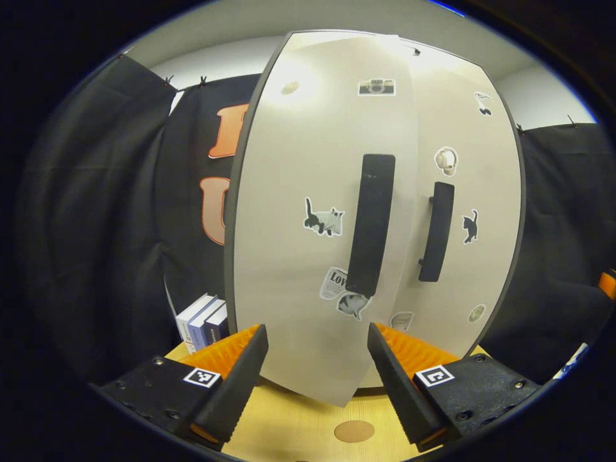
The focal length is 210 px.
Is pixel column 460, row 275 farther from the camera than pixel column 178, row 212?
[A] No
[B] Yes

A

